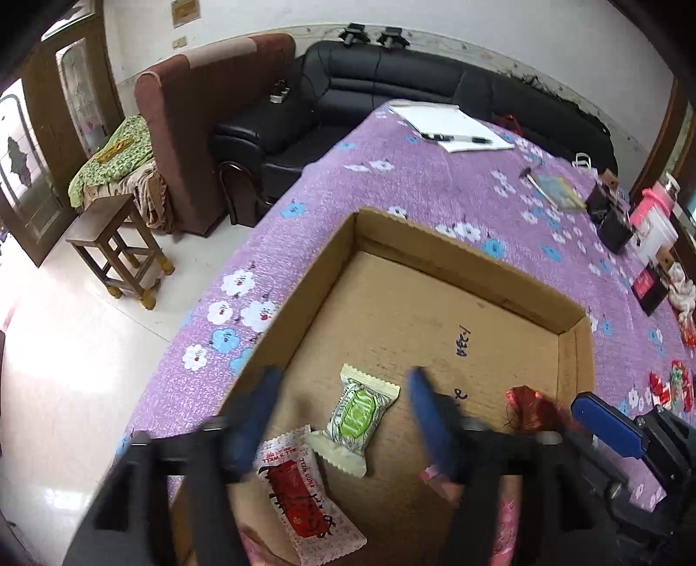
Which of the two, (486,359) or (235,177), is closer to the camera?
(486,359)

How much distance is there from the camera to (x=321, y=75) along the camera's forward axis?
99.1cm

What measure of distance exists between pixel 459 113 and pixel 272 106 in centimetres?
95.1

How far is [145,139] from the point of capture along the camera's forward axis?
1.18 meters

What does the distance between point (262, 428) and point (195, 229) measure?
4.517 ft

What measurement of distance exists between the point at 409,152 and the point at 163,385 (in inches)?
14.20

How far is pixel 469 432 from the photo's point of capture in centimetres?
7.0

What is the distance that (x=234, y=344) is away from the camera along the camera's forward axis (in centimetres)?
15.3

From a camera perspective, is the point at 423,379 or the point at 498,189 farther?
the point at 498,189

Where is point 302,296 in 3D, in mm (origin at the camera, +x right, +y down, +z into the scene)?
(-24, -2, 149)

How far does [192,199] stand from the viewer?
1.02 m

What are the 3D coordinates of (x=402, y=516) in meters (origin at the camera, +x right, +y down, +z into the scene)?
(0.032, 0.117, 0.107)

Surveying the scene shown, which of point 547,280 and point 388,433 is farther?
point 547,280

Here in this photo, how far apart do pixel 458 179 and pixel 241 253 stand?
10.12 inches

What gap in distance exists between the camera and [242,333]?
157 millimetres

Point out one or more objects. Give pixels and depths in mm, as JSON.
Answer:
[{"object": "green-and-white wrapped candy", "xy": [357, 414], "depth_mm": 122}]

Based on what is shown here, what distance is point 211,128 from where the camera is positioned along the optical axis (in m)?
0.88

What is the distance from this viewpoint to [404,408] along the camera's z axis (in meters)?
0.14
